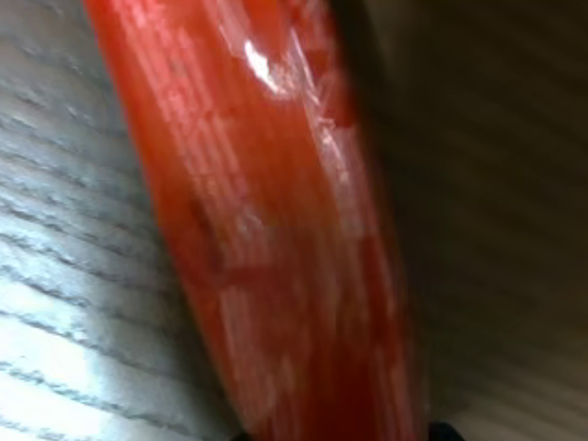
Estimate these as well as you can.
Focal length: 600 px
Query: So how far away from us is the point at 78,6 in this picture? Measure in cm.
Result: The camera is 8 cm from the point at 78,6.
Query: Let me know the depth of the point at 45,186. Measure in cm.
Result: Its depth is about 8 cm.
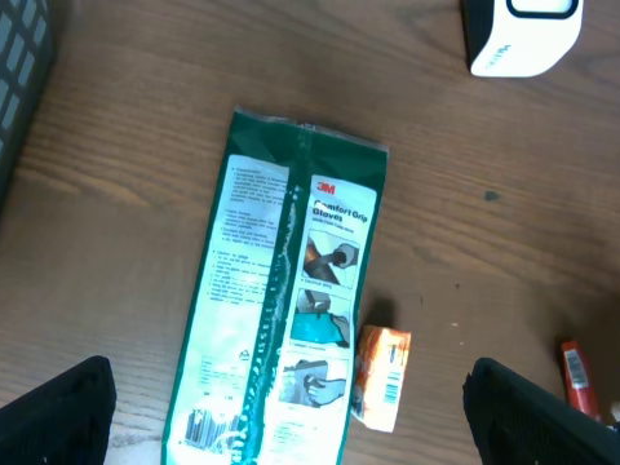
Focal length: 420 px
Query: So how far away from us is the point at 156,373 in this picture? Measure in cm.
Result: The camera is 34 cm from the point at 156,373.
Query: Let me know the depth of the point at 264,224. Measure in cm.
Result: Its depth is about 33 cm.
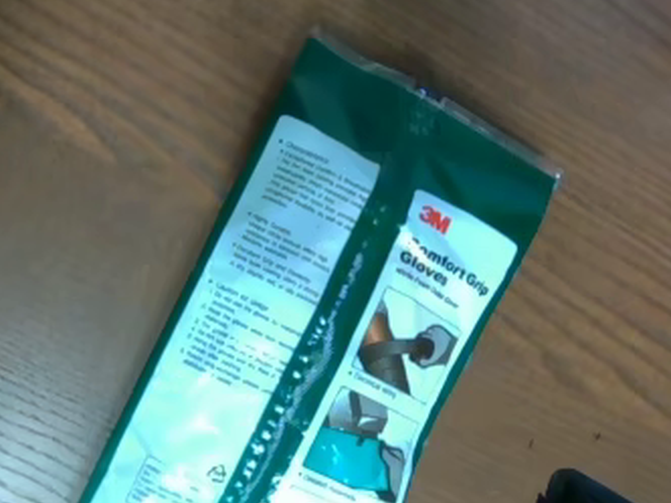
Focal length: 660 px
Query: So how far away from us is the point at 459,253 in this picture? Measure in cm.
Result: The camera is 31 cm from the point at 459,253.
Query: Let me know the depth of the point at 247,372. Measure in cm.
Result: Its depth is about 28 cm.
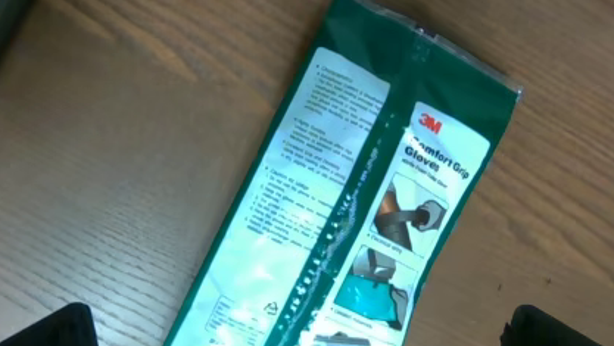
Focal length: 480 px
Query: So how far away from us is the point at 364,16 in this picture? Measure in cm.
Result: The camera is 29 cm from the point at 364,16.
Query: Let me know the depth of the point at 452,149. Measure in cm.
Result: Its depth is about 30 cm.
